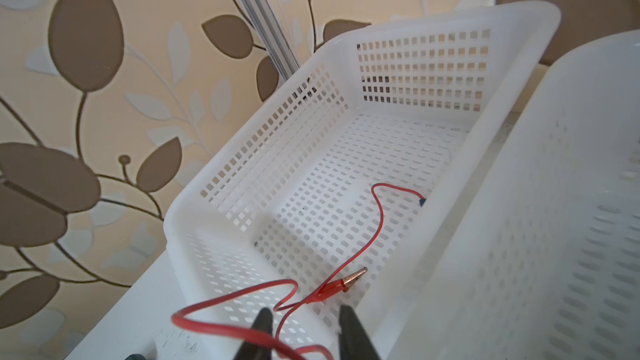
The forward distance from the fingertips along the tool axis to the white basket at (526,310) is 4 cm.
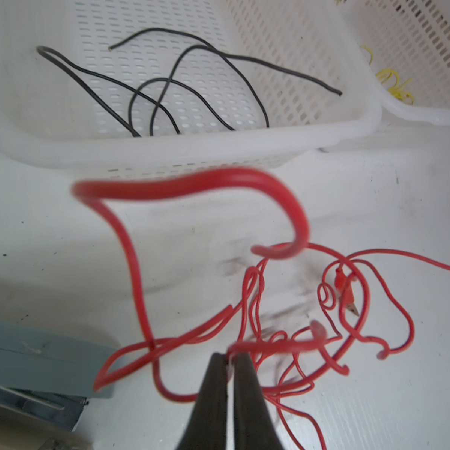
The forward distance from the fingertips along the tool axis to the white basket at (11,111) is 7 cm.
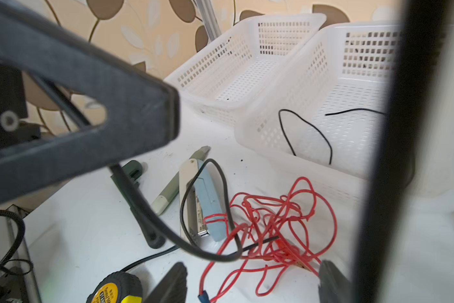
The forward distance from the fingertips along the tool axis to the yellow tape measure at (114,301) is 10 cm.
